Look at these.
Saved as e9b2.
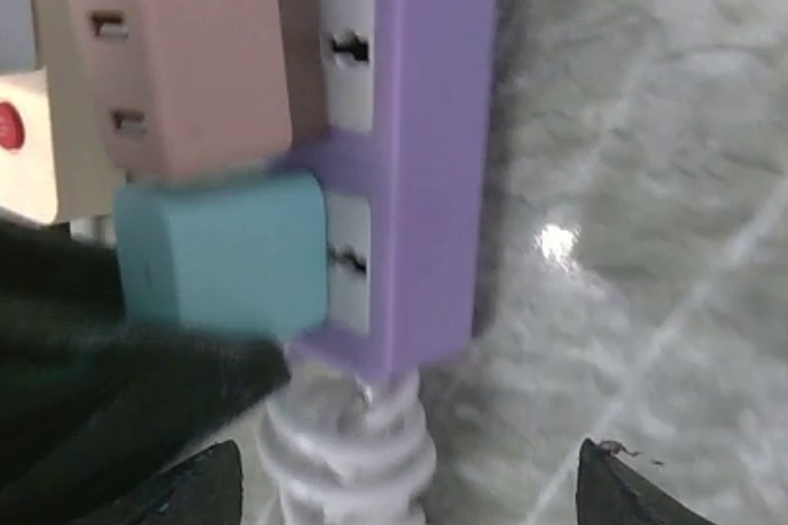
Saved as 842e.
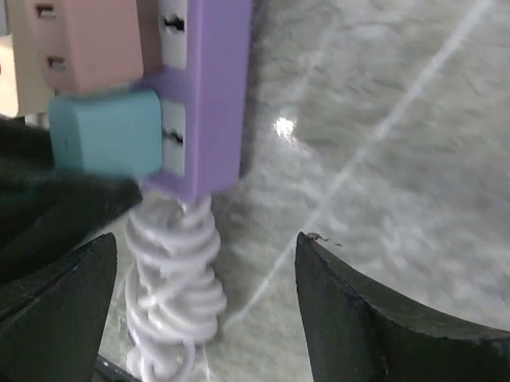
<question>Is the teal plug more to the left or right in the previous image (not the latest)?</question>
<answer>left</answer>
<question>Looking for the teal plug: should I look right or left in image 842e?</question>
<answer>left</answer>
